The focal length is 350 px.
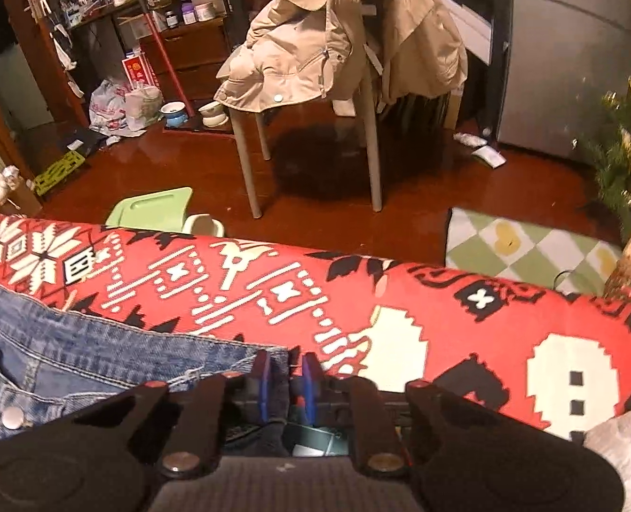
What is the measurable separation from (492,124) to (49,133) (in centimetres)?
257.5

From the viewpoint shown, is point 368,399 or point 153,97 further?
point 153,97

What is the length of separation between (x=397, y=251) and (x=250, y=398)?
0.776m

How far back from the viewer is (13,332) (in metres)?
0.172

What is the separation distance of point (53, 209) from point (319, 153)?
1148mm

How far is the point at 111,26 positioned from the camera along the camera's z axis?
133.2cm

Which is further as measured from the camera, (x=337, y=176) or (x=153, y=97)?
(x=153, y=97)

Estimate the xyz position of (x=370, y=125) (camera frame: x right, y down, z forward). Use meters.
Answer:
(0.119, -0.280, 0.698)

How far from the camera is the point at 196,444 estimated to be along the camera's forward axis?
0.058 meters

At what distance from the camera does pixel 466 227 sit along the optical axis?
2.706 feet

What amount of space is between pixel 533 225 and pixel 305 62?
70.9 centimetres

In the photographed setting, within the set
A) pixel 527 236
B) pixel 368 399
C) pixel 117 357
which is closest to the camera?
pixel 368 399

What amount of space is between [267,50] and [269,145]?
2.079 ft

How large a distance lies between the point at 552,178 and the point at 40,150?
8.713ft

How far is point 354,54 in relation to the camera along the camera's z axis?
1.754 ft

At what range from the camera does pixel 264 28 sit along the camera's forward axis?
25.42 inches

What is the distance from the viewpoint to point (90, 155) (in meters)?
1.435

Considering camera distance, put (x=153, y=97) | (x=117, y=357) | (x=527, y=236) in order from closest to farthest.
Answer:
1. (x=117, y=357)
2. (x=527, y=236)
3. (x=153, y=97)

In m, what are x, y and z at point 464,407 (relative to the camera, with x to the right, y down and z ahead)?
(0.037, 0.036, 0.073)

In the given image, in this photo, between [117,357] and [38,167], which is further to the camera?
[38,167]

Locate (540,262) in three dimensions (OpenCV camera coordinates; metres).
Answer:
(0.561, 0.006, 0.729)

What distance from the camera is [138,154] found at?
1343mm

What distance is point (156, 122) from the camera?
1525 millimetres
